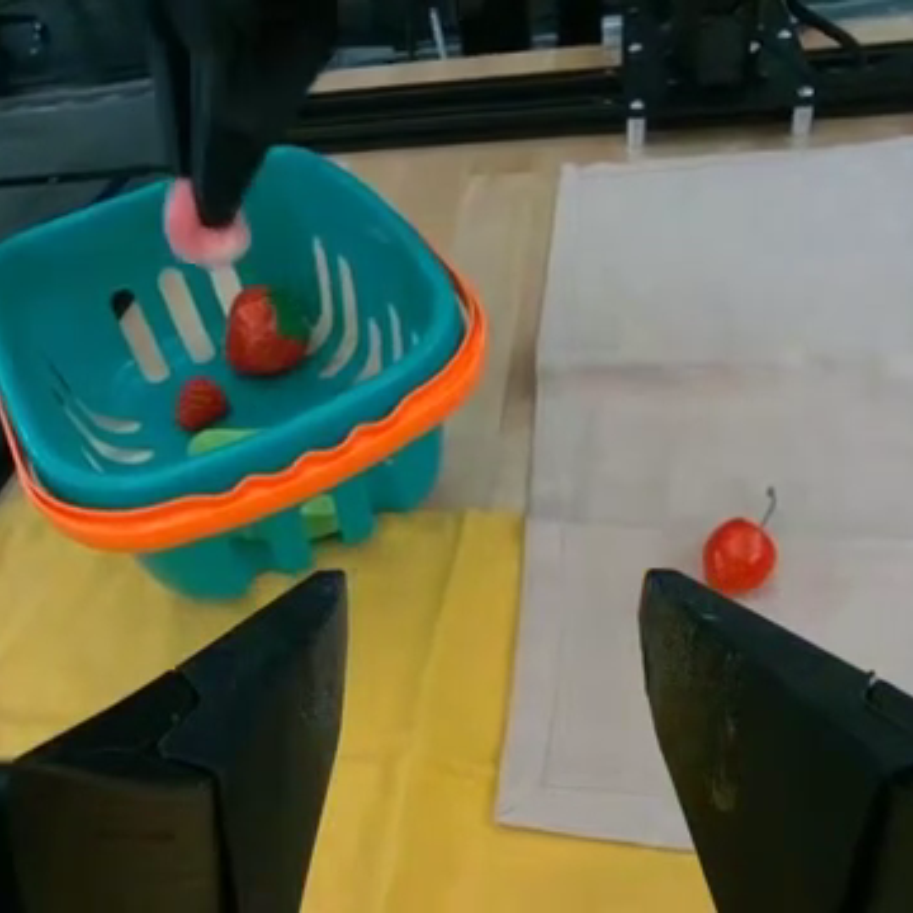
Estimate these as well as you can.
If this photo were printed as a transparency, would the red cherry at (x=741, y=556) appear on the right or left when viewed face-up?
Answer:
right
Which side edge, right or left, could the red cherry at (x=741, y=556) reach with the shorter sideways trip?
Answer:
right
